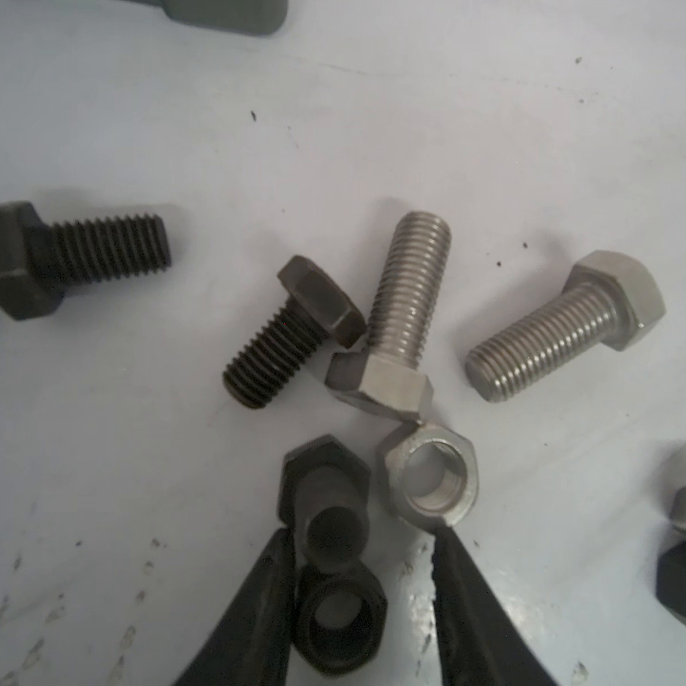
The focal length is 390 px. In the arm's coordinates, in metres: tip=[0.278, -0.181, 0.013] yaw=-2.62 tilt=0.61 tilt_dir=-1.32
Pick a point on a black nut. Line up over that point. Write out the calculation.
Black nut: pixel (337, 618)
Where the gripper would land: (361, 556)
Gap right in the image ≈ -0.005 m
Gap up in the image ≈ -0.015 m
Image right, in the arm's axes = (cos(yaw), sin(yaw)) = (cos(-2.62), sin(-2.62)) = (-0.867, -0.498)
Image up, in the arm's axes = (-sin(yaw), cos(yaw)) = (0.498, -0.867)
Move = gap right · image right + gap up · image up = -0.005 · (-0.867, -0.498) + (-0.015) · (0.498, -0.867) = (-0.003, 0.015) m
New position = tip + move = (0.278, -0.181) + (-0.003, 0.015) = (0.275, -0.166) m
Distance to move = √((-0.003)² + 0.015²) = 0.015 m
Lined up before moving (within 0.02 m)? 0.015 < 0.02, so yes
